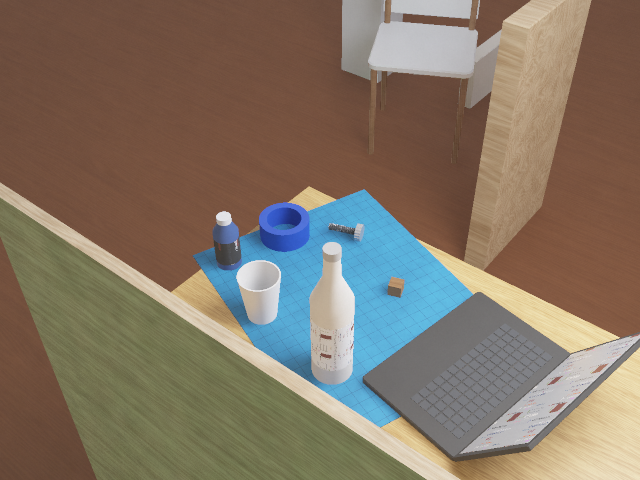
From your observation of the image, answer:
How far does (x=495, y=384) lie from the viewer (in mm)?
1335

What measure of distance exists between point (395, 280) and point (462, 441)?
0.376 metres

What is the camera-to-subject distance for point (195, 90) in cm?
386.0

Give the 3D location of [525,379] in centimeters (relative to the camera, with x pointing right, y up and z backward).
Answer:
(37.0, -25.1, -134.2)

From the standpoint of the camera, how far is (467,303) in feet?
4.868

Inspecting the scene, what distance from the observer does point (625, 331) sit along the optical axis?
2.614 m

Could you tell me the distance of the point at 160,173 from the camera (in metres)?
3.330

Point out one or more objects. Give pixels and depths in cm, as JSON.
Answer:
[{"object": "block", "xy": [395, 287], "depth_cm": 149.8}, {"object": "bottle", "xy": [332, 321], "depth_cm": 124.0}]

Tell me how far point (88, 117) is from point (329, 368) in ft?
9.036

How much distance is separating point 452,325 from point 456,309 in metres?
0.044

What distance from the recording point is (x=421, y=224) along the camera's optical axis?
3.052 meters

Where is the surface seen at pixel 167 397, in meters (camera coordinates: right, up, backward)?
(-0.217, -0.224, -1.063)

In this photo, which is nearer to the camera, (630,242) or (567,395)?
(567,395)

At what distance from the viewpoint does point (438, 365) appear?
1369mm

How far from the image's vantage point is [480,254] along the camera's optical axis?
2.803 m

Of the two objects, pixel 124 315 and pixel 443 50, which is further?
pixel 443 50

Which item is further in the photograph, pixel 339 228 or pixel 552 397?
pixel 339 228

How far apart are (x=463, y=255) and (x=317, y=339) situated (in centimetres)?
172.5
